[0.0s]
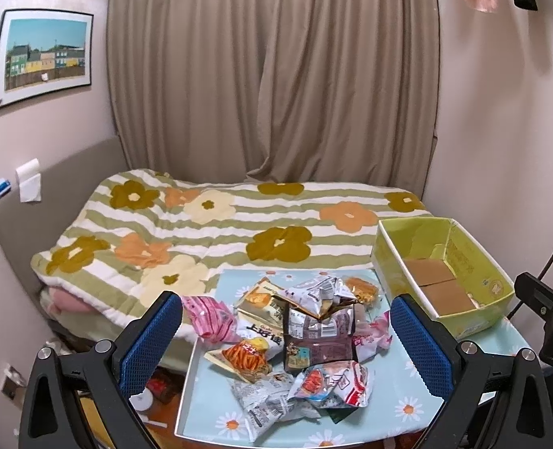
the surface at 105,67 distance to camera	1.26 m
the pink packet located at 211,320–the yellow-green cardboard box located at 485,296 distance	0.67 m
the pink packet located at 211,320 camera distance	0.46 m
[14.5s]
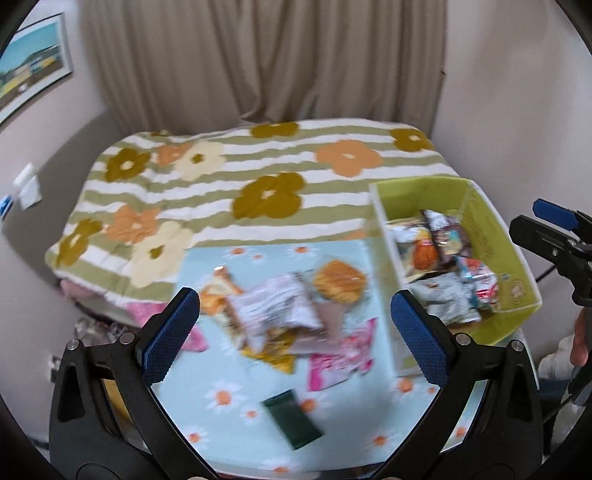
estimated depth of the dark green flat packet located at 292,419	0.27 m
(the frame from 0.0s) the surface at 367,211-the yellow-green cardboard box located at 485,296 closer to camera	the yellow-green cardboard box located at 485,296
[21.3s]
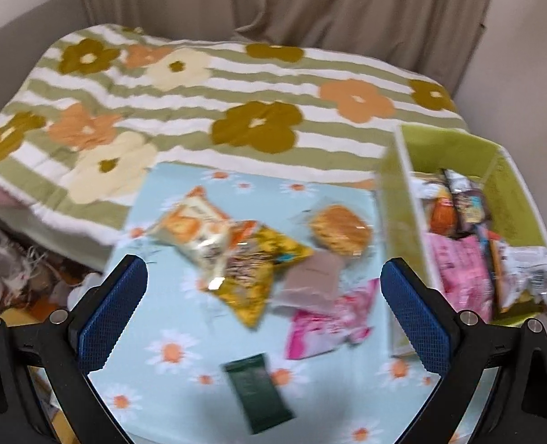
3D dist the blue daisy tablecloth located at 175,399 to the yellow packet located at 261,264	0.23 m
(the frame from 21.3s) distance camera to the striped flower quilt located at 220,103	0.95 m
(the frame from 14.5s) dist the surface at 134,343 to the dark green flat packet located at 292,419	0.35 m
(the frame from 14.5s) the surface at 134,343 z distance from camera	0.06 m
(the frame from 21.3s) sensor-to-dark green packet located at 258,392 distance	0.32 m
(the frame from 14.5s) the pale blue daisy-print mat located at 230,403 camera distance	0.30 m
